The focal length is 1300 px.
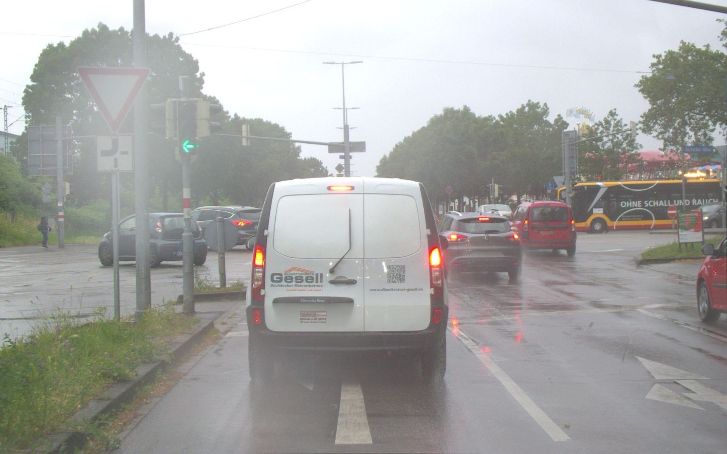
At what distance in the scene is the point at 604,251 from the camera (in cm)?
4010

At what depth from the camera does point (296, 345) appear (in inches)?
417

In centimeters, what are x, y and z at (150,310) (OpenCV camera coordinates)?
(-246, 103, 1521)

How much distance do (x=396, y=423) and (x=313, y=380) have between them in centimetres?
82

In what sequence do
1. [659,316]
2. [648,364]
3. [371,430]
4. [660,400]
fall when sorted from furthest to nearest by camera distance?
[659,316]
[648,364]
[660,400]
[371,430]

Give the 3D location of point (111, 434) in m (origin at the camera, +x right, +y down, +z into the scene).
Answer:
(-1.51, 1.27, 7.84)

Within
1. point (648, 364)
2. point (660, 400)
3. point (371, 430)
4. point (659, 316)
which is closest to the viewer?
point (371, 430)

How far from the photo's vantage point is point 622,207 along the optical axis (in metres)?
80.0

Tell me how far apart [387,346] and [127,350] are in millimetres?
2902

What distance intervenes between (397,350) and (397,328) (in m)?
0.19

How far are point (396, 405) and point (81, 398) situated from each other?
2.67 metres

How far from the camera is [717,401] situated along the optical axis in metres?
10.2

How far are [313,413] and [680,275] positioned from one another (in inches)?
765

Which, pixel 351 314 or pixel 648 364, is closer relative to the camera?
pixel 351 314

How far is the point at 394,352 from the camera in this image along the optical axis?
34.6 feet

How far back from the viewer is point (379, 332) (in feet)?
34.8

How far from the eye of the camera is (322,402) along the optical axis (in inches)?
414

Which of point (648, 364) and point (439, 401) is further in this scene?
point (648, 364)

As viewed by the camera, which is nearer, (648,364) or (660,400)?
(660,400)

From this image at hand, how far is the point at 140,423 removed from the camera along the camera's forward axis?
9302 mm

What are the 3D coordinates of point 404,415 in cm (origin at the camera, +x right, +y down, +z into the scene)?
(35, 153, 1036)

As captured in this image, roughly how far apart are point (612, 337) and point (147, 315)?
217 inches

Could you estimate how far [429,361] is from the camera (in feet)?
36.3
